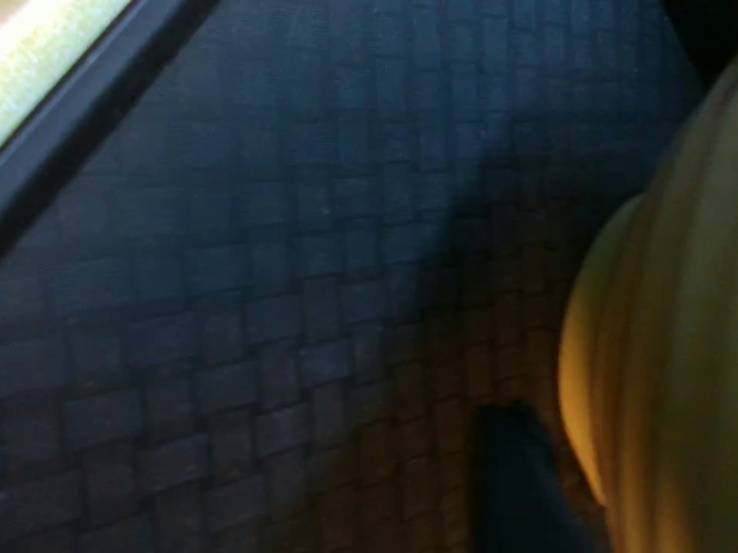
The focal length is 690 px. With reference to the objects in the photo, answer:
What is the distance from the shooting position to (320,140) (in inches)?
5.13

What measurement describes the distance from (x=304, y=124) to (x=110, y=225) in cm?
4.1

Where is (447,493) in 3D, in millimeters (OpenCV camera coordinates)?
(17, 47, 149)

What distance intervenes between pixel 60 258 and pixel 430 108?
0.270 ft

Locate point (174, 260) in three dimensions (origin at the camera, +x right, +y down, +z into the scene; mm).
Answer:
(-32, -3, 112)

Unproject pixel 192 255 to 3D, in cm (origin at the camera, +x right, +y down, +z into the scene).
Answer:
(-2.9, -0.4, 11.4)

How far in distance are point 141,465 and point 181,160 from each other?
5.0 centimetres

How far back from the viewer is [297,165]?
127 millimetres

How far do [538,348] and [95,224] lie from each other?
0.107 meters

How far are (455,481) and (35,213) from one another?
100 millimetres

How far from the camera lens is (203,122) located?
115 mm

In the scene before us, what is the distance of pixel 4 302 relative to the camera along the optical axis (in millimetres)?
96

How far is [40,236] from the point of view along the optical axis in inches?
3.92

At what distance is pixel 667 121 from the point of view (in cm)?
20.2

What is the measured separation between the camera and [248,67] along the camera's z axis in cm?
12.1

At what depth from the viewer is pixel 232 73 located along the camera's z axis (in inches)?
4.68

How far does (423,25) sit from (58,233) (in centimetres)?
8.6

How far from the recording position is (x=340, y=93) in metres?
0.134
